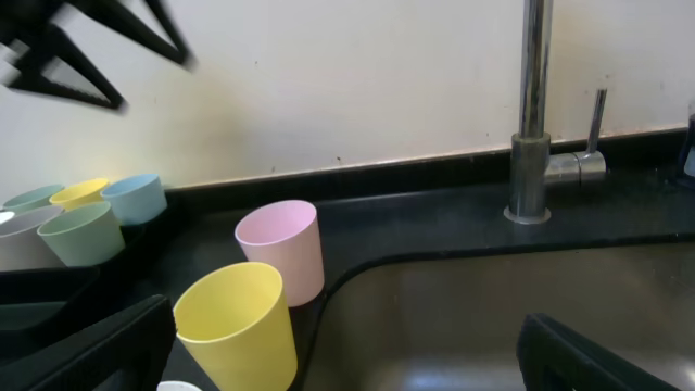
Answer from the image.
How far must the jaws travel forward to reach the level of the pink cup? Use centimeters. No need to be exact.
18 cm
how far left-right is the pink cup relative to the hand
Use centimeters. No need to be exact.
left 6 cm
